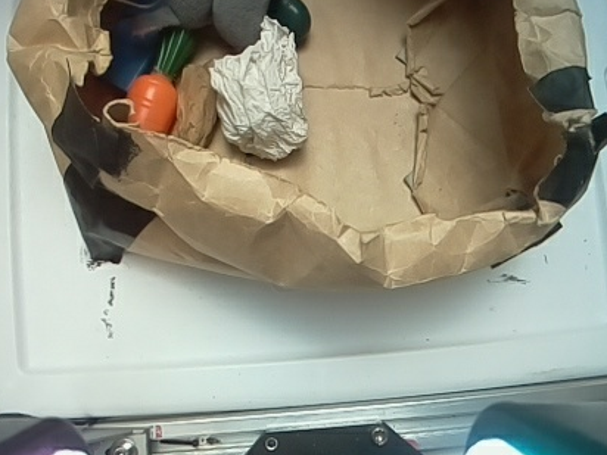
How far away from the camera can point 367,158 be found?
293mm

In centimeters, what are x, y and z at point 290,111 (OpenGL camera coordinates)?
(-0.6, 6.1, -26.1)

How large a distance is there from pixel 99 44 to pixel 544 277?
0.269 m

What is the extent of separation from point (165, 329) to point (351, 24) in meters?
0.214

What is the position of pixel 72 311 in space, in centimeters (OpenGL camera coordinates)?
(-13.4, -4.8, -27.1)

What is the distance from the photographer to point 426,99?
0.299 m

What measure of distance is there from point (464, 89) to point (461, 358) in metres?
0.158

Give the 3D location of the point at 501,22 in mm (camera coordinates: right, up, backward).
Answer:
(113, 117, -288)

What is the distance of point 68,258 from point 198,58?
14.1cm

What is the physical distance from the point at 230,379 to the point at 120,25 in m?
0.205

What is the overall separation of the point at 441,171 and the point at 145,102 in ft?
0.568

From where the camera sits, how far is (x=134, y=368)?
267 millimetres

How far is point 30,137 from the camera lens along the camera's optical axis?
28.7 centimetres

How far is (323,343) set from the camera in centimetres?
27.6

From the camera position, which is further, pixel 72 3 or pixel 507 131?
pixel 507 131

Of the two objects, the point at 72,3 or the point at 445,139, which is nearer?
the point at 72,3

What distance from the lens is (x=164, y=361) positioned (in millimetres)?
269

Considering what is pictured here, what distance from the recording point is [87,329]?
269 millimetres

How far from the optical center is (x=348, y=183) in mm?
289

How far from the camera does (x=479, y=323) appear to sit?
11.19 inches
